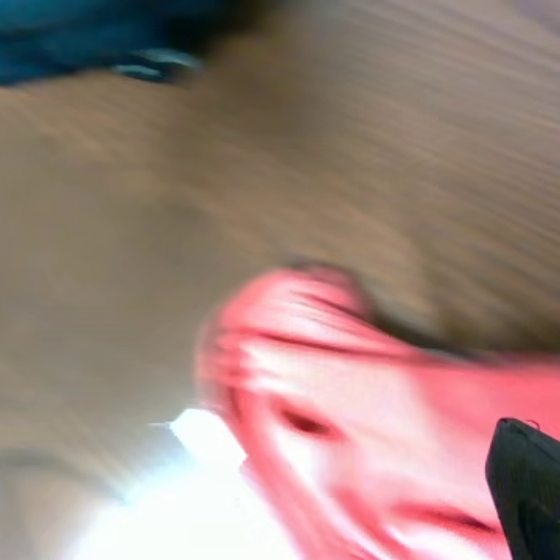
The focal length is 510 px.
How far ahead of the fingertips, in the direction they point, is the navy garment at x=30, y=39 (centimetres)? Reply in plain English.

The navy garment lies ahead of the gripper tips, along the gripper axis, by 33.5 cm.

What vertical offset, in the gripper frame, lies between the navy garment and the gripper's approach axis (centimetres)? Reply in plain English.

From the hand camera's perspective, the navy garment is offset from the gripper centerline by 7.7 cm up.

From the wrist camera, does the navy garment show up left or right of the gripper? Reply in plain English.

In the photo, the navy garment is found to the left of the gripper.

